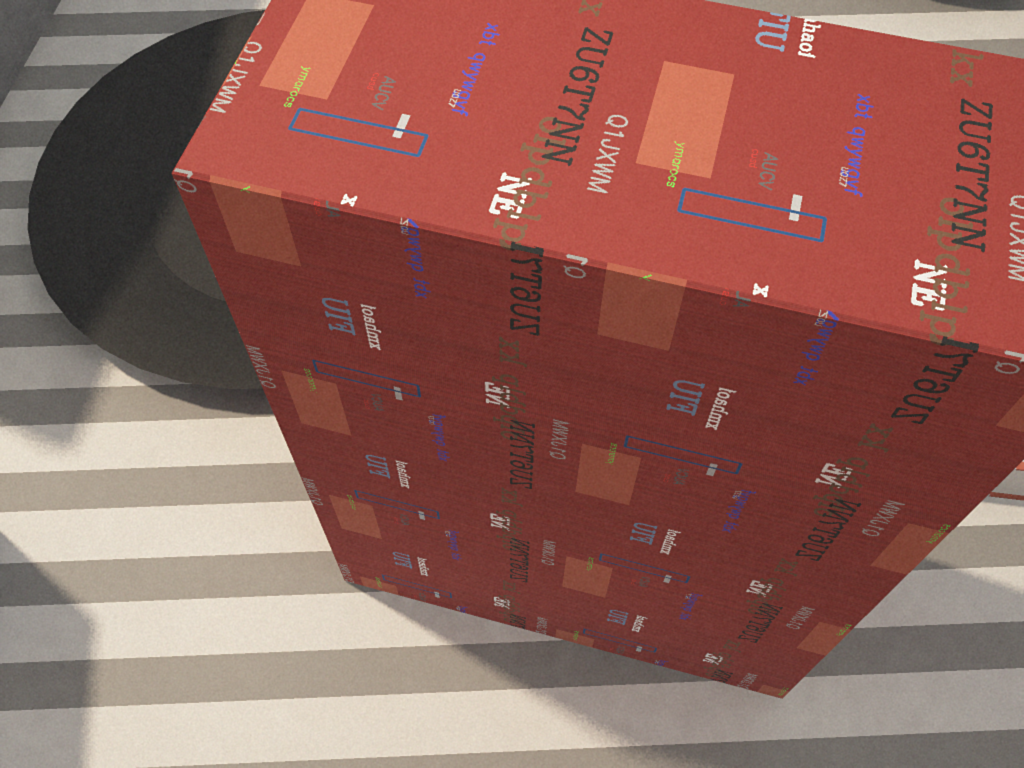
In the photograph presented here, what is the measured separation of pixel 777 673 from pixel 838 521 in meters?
0.113

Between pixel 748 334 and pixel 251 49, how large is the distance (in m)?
0.101

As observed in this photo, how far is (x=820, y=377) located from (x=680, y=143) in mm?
46

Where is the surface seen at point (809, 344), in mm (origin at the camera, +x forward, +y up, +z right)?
(163, 6, 48)

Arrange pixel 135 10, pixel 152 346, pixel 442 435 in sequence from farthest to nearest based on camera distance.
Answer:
pixel 135 10
pixel 152 346
pixel 442 435

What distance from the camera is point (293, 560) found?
354mm

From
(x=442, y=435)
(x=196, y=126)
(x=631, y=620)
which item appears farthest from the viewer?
(x=196, y=126)

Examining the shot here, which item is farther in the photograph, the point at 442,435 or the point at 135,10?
the point at 135,10

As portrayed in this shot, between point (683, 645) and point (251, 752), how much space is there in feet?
0.458

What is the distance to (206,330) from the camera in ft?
1.272

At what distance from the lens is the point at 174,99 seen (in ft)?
1.472

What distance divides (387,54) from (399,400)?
73 mm

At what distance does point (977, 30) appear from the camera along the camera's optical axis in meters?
0.485

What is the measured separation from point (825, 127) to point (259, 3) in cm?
39.0

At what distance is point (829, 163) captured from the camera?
0.171 metres

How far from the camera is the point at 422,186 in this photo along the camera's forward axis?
0.168 m

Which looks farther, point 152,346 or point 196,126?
point 196,126

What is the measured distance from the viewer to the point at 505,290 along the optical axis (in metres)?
0.173

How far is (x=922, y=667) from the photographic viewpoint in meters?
0.336

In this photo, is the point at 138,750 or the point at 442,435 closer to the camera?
the point at 442,435

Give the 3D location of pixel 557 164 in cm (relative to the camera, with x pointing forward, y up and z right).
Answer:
(17.0, 3.7, 0.8)

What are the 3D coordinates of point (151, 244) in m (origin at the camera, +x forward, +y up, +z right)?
(0.416, 0.057, -0.147)

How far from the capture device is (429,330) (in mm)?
191
